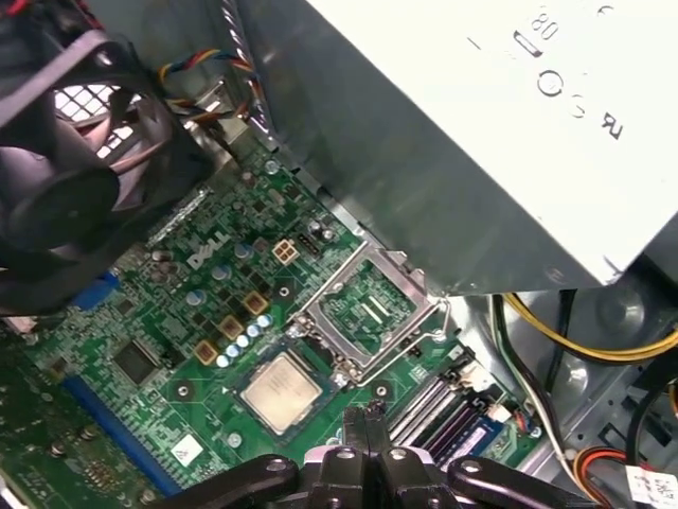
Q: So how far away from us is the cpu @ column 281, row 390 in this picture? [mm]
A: 219 mm from the camera.
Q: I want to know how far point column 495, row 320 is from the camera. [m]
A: The depth is 0.223 m.
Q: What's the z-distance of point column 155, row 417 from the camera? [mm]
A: Somewhere near 221 mm.
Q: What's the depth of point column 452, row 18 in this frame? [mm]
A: That's 98 mm.
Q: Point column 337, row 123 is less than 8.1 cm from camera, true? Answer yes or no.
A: no
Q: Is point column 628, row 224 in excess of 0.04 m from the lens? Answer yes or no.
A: yes
